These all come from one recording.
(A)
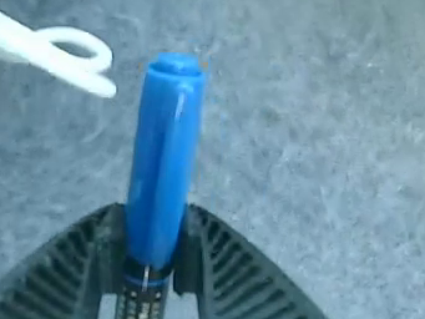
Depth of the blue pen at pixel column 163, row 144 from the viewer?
11.5 cm
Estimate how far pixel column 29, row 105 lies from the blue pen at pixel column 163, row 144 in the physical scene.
18.3 cm
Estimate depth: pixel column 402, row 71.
29.8 cm
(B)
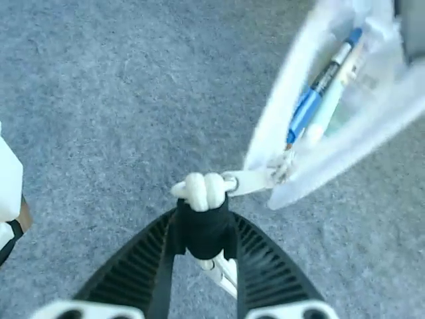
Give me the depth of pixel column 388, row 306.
24.5 cm
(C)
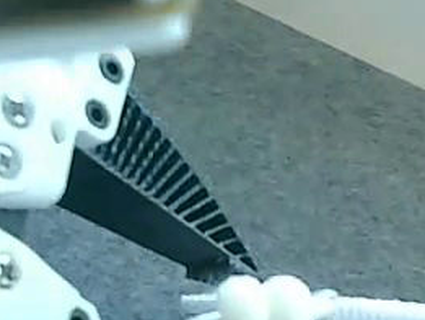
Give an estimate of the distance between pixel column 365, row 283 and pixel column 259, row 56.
23.5 cm
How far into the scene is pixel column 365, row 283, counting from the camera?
37.1 cm
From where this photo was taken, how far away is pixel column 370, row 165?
45.8 cm
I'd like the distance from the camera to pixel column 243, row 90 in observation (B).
32.3 cm
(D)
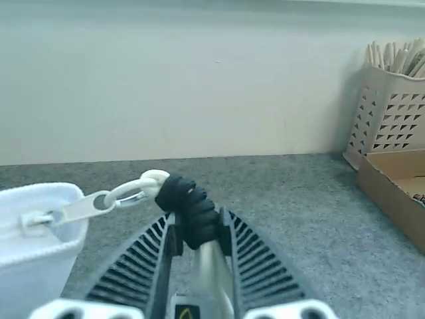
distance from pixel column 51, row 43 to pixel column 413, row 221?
54.2 cm
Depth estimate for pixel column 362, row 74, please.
53.3 cm
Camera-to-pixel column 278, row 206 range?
43.8 cm
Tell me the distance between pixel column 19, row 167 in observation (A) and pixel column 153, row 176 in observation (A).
18.0 cm
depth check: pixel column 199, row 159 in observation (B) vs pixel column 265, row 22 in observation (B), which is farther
Pixel column 265, row 22 in observation (B)
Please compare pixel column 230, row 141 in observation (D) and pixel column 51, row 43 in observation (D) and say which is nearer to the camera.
Pixel column 51, row 43 in observation (D)
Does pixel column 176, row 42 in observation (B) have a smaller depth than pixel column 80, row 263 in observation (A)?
No
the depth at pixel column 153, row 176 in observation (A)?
11.8 cm
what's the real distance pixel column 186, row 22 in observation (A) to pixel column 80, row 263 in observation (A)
19.9 cm
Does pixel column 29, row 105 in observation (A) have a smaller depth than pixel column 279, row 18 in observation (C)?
Yes
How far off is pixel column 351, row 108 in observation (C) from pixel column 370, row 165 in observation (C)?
6.5 cm
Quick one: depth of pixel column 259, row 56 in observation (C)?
55.5 cm
